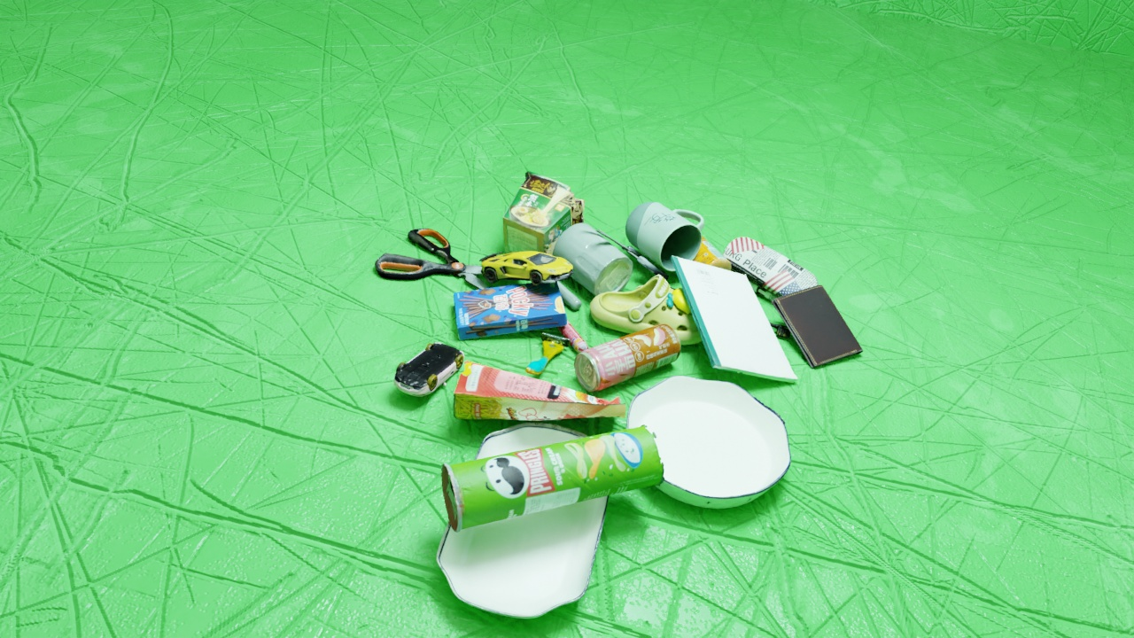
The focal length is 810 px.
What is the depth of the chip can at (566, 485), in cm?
87.7
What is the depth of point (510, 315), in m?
1.17
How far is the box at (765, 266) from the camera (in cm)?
130.3
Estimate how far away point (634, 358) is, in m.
1.08
